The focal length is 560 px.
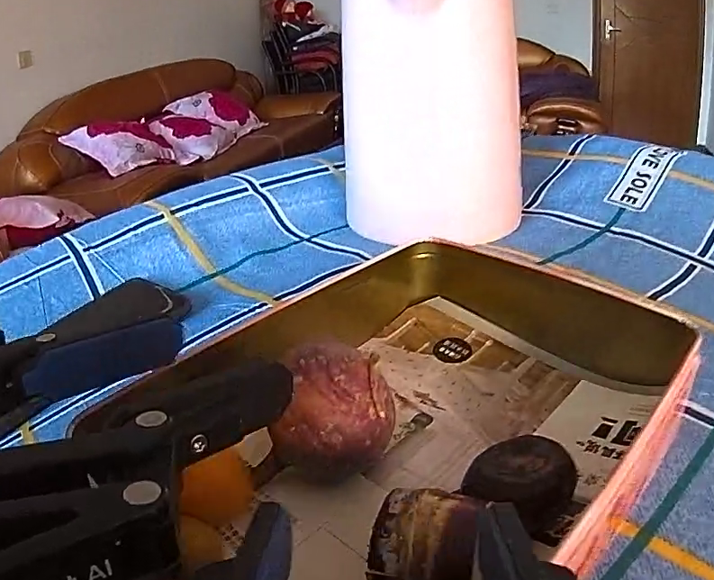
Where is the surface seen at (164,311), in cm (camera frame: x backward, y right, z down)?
(-31.9, -11.5, 1.0)

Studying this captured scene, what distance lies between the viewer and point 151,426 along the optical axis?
109 mm

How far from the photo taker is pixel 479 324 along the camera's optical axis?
27.9 cm

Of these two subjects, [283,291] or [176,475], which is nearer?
[176,475]

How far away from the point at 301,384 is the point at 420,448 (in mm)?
63

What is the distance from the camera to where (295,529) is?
0.587 feet

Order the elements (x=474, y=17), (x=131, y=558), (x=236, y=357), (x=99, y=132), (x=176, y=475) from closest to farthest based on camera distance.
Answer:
(x=131, y=558) → (x=176, y=475) → (x=236, y=357) → (x=474, y=17) → (x=99, y=132)

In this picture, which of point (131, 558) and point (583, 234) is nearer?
point (131, 558)

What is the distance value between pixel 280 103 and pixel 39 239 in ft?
8.057

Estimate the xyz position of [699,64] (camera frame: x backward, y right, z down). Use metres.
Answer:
(-3.474, 2.599, -1.879)

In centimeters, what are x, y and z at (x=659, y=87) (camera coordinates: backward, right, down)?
(-366.5, 230.3, -166.9)

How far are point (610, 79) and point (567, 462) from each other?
14.489ft

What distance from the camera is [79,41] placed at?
259.3 cm

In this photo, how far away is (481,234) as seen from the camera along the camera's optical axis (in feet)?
1.285

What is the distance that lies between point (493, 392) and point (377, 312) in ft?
0.241

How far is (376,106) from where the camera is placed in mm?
371

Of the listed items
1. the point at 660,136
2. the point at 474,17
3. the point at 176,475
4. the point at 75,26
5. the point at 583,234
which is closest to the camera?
the point at 176,475

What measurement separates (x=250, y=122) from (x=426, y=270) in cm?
292.1

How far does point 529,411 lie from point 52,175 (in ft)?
7.876

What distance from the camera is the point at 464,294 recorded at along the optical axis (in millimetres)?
285

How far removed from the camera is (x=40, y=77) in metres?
2.403

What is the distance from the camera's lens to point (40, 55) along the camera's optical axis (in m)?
2.380

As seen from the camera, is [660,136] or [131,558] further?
[660,136]
